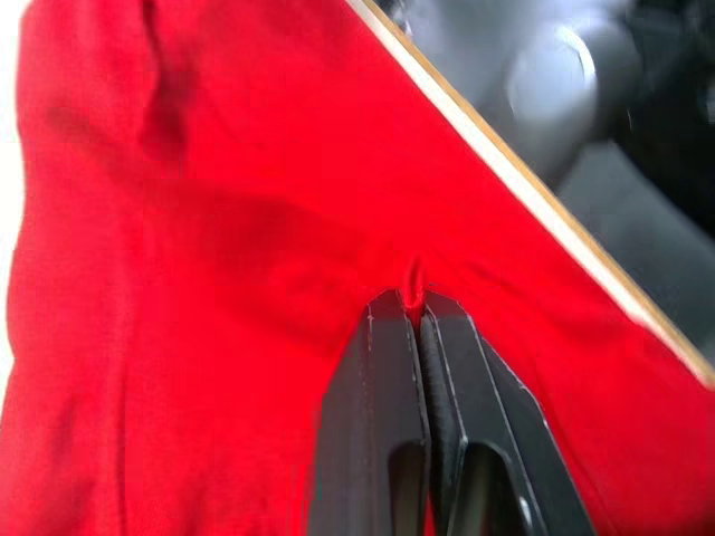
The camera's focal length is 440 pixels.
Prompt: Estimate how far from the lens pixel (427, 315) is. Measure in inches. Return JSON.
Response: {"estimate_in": 3}

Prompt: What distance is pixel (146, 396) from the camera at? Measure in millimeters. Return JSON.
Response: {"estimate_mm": 100}

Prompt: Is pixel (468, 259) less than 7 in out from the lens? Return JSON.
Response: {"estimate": true}

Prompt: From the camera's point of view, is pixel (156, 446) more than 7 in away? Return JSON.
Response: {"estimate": false}

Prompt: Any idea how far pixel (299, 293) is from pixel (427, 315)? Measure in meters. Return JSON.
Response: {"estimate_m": 0.04}

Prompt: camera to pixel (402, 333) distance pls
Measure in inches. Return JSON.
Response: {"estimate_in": 3}

